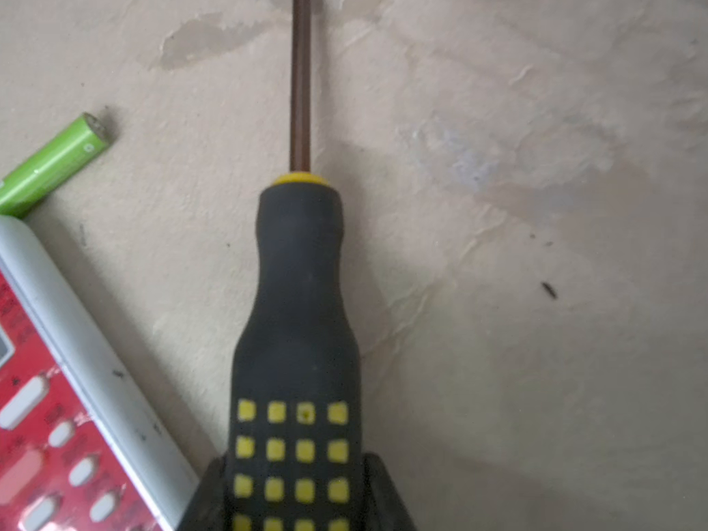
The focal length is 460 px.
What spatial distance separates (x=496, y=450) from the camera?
0.107 m

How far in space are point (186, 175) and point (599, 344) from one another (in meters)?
0.106

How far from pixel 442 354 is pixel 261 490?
5.1cm

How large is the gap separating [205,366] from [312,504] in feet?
0.174

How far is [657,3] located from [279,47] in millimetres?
90

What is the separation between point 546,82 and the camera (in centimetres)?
11.3

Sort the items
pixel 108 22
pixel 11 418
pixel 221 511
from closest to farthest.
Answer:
pixel 221 511 → pixel 11 418 → pixel 108 22

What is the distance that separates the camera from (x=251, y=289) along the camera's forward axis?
0.117m

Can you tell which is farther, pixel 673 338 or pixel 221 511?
pixel 673 338

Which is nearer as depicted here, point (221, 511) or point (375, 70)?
point (221, 511)

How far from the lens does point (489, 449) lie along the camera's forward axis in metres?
0.108

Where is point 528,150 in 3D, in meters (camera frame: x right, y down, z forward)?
(0.039, -0.026, 0.112)

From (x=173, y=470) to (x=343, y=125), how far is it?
0.087m

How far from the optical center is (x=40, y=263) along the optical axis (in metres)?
0.111

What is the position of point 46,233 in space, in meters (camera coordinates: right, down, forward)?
(-0.092, -0.009, 0.126)

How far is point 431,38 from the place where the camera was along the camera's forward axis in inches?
4.60

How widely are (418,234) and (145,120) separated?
0.272 feet

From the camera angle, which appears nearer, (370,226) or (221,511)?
(221,511)

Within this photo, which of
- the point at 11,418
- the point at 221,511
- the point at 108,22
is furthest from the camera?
the point at 108,22

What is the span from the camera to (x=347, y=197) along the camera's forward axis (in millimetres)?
116

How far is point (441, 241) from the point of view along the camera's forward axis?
11.3 centimetres

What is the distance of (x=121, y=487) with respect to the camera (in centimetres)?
9.9

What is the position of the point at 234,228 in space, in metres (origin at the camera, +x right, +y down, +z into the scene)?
(-0.032, -0.009, 0.119)
